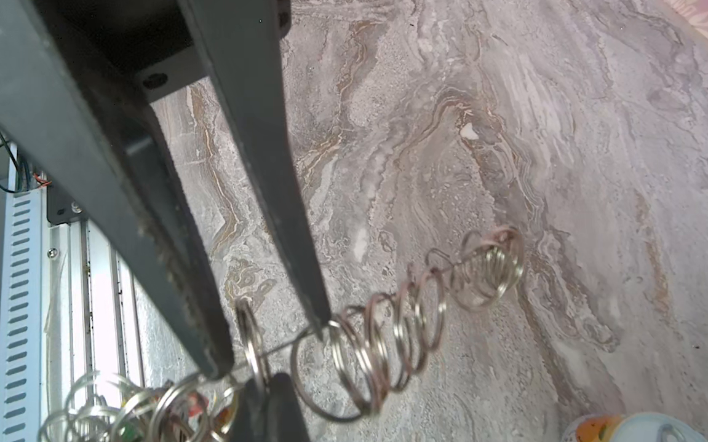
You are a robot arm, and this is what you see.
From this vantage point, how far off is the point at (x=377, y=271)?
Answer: About 42.2 centimeters.
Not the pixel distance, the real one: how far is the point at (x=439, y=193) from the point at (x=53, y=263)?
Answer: roughly 40.4 centimeters
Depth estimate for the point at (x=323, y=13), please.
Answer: I'd say 54.4 centimeters.
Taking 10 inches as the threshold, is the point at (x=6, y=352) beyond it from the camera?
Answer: Yes.
